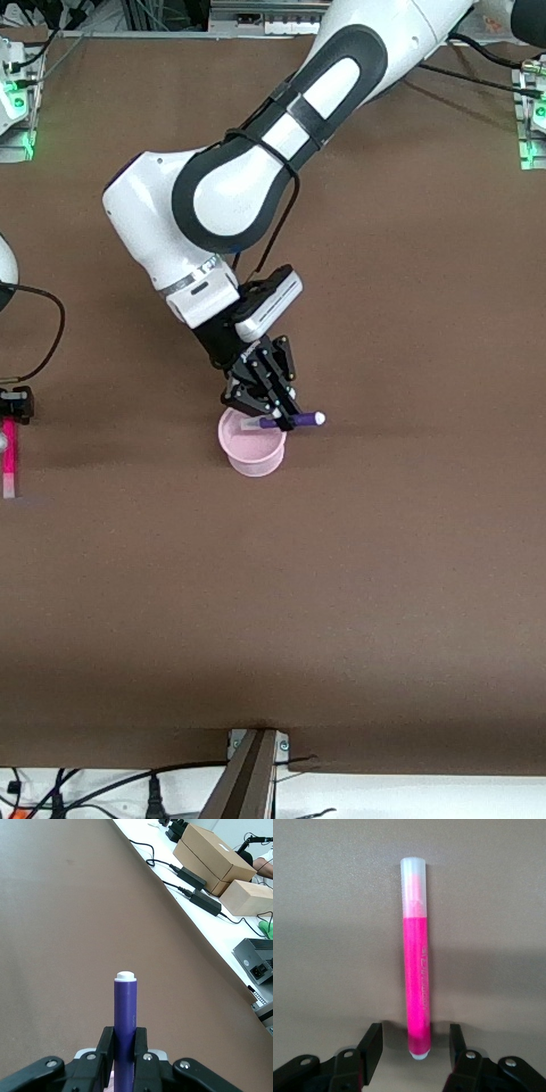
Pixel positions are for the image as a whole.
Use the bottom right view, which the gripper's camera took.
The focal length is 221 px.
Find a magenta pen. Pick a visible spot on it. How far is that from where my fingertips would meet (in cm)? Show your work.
Where the fingertips would meet: pixel (417, 1036), depth ≈ 16.4 cm
Magenta pen: pixel (417, 984), depth ≈ 14.1 cm
Forward = object depth - fingertip depth = 14.1 - 16.4 = -2.3 cm
Right of the fingertips ≈ 0.2 cm
Down from the fingertips ≈ -4.2 cm
Total distance = √(forward² + right² + down²) = √((-2.3)² + 0.2² + (-4.2)²) = 4.8 cm
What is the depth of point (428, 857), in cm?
14.0
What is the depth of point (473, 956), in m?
0.149
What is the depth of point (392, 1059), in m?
0.167
